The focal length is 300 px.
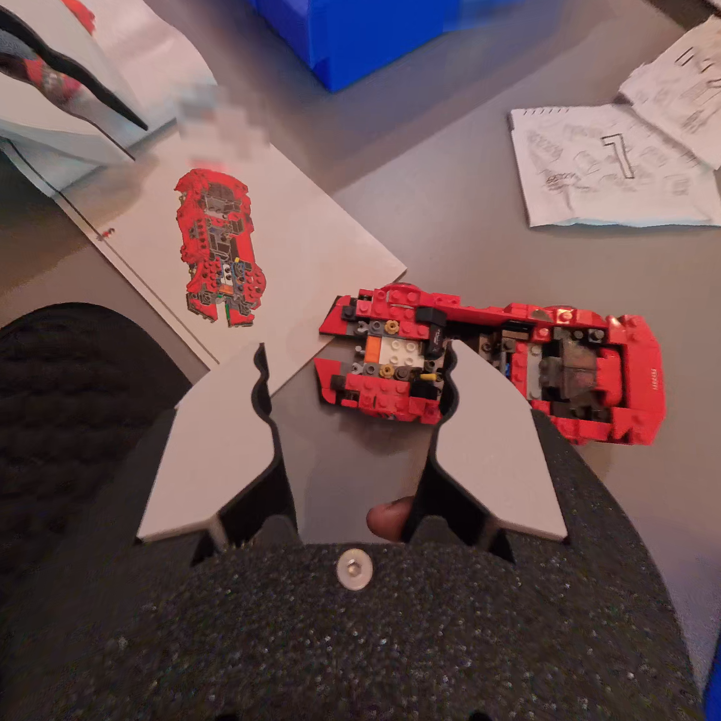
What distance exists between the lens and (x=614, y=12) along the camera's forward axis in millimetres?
241

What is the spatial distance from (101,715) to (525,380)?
173 millimetres

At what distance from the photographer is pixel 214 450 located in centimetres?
7.5

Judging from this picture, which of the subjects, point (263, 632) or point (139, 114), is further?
point (139, 114)

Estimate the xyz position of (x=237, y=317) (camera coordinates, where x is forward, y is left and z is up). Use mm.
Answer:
(178, 72, 25)

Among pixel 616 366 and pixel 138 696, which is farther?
pixel 616 366

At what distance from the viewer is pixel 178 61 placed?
0.190 m

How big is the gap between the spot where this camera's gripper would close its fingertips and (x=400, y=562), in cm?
10.3

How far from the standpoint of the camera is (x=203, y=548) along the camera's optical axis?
0.192ft

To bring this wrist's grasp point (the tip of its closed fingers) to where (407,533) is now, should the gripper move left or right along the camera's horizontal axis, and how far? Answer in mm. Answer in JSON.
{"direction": "right", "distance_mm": 23}

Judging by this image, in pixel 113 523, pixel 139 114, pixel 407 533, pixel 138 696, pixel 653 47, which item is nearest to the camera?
pixel 138 696

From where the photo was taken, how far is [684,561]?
16.0 cm

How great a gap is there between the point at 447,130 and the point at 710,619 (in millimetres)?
321

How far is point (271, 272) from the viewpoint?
0.185 metres

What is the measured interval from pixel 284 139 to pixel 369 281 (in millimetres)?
118

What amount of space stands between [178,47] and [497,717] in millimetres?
315

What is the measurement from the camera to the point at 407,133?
0.210m

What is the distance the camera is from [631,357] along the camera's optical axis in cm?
14.8

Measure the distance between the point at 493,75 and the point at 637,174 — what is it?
124 millimetres

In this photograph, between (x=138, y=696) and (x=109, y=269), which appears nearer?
(x=138, y=696)

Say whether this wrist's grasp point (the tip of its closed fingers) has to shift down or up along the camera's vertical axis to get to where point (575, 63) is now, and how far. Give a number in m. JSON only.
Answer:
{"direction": "up", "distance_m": 0.215}

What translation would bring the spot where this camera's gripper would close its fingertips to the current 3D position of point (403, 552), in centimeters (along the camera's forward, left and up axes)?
(-9.2, -0.9, -4.3)

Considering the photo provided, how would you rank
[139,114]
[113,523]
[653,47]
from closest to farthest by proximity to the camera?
[113,523] < [139,114] < [653,47]

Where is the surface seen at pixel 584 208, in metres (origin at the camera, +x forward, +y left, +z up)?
(0.193, -0.142, 0.096)

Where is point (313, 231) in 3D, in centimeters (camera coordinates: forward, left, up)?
(19.2, 3.0, 8.2)

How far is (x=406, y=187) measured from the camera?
201 millimetres

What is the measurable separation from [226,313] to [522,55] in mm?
290
